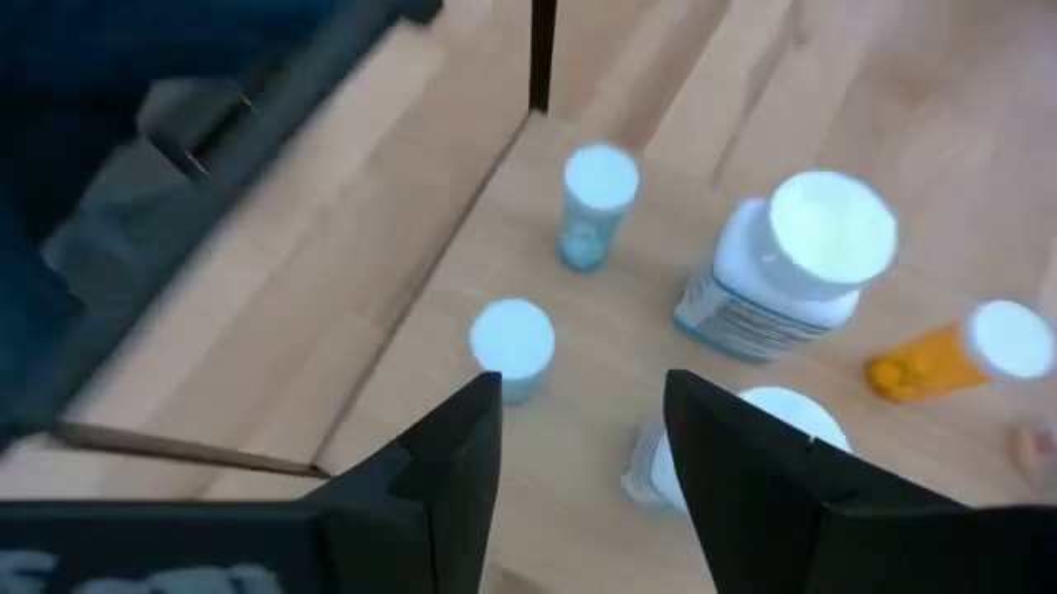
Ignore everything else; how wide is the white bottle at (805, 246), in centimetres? 5.0 cm
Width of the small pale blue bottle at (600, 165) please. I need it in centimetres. 2.3 cm
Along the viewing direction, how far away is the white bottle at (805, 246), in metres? 0.159 m
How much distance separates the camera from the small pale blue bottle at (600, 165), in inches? 7.6 in
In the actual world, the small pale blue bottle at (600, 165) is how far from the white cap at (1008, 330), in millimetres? 146 mm
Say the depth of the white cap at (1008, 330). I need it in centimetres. 17.5 cm
